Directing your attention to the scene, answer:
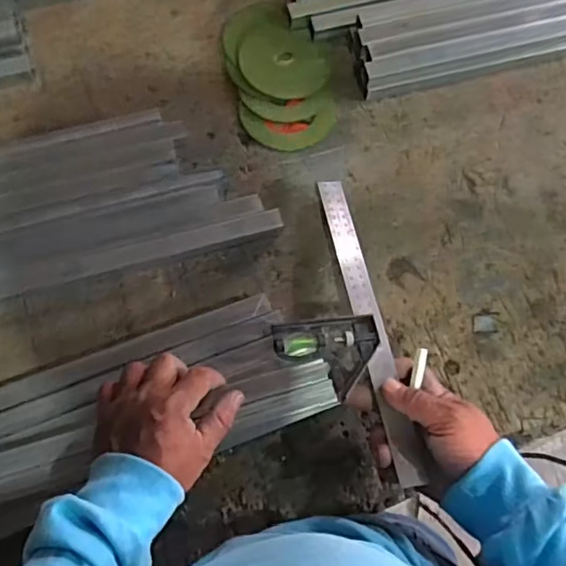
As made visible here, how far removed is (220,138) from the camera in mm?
602

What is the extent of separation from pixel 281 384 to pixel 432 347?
16.0 centimetres

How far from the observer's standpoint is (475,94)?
2.045 feet

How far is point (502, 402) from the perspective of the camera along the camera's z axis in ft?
1.733

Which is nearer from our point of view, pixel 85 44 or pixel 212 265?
pixel 212 265

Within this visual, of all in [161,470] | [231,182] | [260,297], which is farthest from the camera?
[231,182]

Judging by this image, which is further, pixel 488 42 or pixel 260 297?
pixel 488 42

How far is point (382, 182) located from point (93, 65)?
1.132 feet

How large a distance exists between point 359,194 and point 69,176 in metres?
0.297

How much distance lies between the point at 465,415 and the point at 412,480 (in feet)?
0.219

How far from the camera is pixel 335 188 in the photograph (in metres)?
0.567

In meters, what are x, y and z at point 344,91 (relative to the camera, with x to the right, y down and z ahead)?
(0.068, -0.212, 0.614)

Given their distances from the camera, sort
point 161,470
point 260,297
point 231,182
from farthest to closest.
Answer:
point 231,182 > point 260,297 > point 161,470

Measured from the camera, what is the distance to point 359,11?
23.76 inches

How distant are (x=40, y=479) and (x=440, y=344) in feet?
1.248

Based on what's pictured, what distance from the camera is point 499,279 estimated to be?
1.842 ft

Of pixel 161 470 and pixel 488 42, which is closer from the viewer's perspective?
pixel 161 470

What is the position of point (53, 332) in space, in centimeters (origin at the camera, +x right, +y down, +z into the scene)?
(-22.2, 4.8, 53.6)

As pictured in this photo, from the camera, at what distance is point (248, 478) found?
507mm

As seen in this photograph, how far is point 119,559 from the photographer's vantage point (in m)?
0.369

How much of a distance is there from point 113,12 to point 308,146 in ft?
0.905

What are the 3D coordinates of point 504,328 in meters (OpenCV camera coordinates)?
(0.219, 0.045, 0.549)

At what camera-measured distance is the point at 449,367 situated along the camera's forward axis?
21.20 inches
